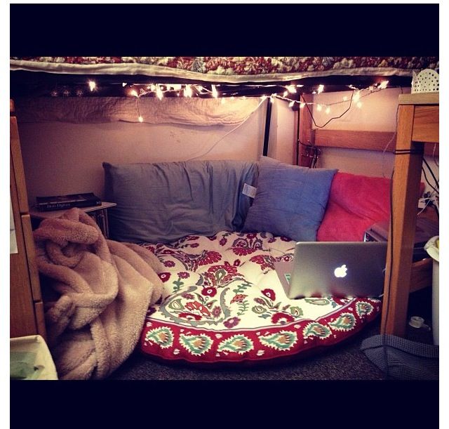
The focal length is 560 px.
(1) How much is the width of the blue pillow @ (289, 200) in feet?
Solution: 1.4 feet.
(2) I'm curious how long the gray pillow @ (176, 198) is. Measure in feet.
Solution: 2.2 feet.
(3) For the log: distance between the white container @ (435, 257) and the blue pillow @ (289, 200) in feet?
Solution: 2.8 feet.
(4) What is the true length of the open laptop, not its size in pixels in feet?
Solution: 1.2 feet.
